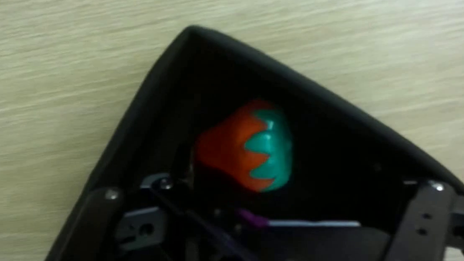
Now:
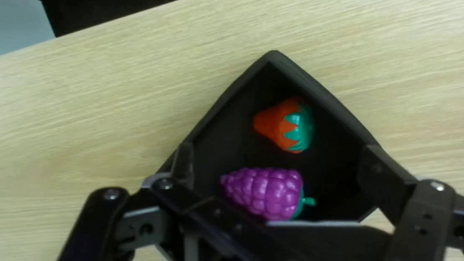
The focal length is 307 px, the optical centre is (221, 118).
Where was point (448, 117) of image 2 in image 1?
out of view
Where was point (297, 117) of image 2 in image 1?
moved
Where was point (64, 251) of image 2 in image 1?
on the gripper
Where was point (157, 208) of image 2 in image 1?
on the gripper
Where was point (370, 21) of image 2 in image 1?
[373, 18]
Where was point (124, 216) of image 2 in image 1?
on the gripper
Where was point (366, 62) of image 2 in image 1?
[363, 79]
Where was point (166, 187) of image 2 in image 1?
on the gripper
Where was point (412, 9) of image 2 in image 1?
[430, 7]
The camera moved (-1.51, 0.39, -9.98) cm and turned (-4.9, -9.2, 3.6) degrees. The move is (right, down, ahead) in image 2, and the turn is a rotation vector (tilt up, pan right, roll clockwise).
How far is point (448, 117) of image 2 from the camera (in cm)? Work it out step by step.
Match in image 1: out of view, so can't triangulate
Depth by eye ≈ 26.1 cm
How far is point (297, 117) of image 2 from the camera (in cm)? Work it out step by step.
Match in image 1: it moved, so can't triangulate
Depth by eye ≈ 24.3 cm
